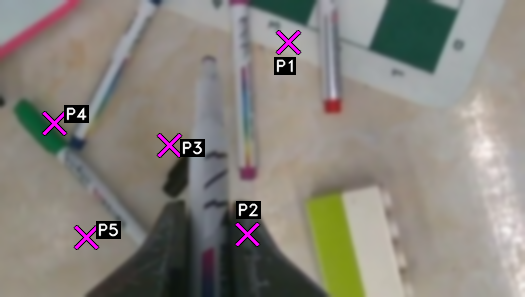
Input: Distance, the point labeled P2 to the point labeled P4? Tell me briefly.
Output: Looks like 11.1 in.
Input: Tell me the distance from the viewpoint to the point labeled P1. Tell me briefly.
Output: 13.1 in, roughly.
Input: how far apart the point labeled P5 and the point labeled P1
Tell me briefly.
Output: It comes to 6.8 in.
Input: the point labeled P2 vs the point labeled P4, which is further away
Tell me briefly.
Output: It's the point labeled P4.
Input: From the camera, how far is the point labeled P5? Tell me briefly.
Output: I'd estimate 14.2 in.
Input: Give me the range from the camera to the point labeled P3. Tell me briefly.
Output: That's 13.7 in.
